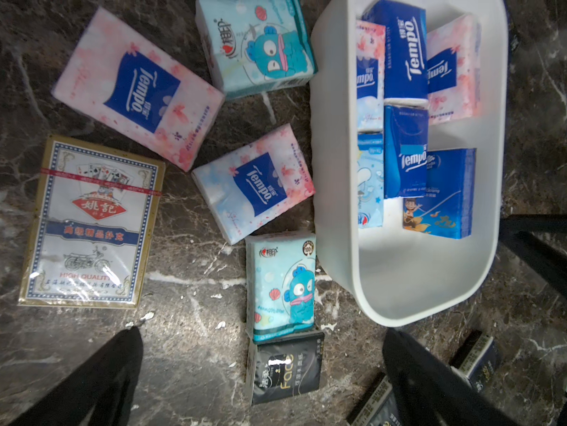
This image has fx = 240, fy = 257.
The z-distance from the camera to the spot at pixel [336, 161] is 16.5 cm.
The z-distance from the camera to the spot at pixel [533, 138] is 37.0 cm.
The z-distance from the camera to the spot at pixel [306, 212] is 21.4 cm.
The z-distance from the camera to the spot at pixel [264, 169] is 16.1 cm.
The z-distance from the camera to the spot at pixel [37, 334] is 13.7 cm.
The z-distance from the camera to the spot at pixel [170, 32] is 15.3 cm.
